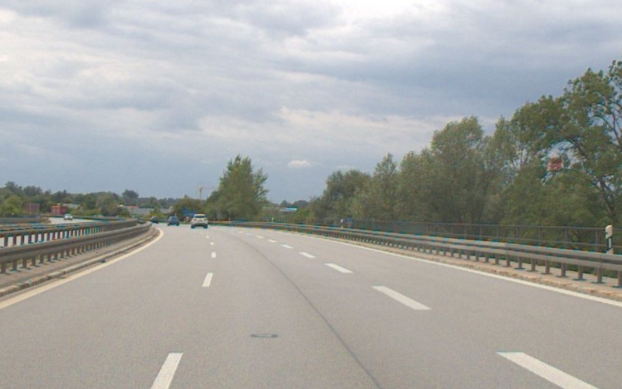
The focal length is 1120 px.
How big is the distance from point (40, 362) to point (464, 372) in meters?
4.29

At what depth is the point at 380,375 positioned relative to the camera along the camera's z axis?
10551mm

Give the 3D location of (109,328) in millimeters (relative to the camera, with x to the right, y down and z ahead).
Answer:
(-2696, 1703, 14873)

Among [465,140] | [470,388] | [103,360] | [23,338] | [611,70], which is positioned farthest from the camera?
[465,140]

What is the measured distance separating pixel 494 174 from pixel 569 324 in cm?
6559

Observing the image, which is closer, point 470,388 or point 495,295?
point 470,388

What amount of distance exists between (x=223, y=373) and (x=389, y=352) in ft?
7.53

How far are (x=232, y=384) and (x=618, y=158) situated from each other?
56.7m

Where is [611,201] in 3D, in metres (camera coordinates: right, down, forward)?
(18.38, 0.42, 68.52)

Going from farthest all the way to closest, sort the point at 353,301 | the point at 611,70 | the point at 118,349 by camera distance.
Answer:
the point at 611,70 > the point at 353,301 > the point at 118,349

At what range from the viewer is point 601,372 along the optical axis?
10677 millimetres

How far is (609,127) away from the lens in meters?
64.5

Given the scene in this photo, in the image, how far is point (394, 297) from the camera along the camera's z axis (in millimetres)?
20560

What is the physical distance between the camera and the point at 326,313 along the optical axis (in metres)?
17.2

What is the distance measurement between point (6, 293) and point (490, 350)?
38.4 ft

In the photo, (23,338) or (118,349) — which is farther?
(23,338)

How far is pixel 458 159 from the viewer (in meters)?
78.2

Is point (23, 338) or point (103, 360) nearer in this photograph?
point (103, 360)

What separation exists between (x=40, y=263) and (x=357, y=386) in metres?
21.4

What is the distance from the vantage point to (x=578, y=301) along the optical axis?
62.6 feet

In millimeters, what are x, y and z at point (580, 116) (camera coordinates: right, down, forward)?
(16418, -4485, 68270)

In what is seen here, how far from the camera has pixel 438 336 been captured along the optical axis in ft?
46.2

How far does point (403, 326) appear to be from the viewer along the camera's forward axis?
600 inches
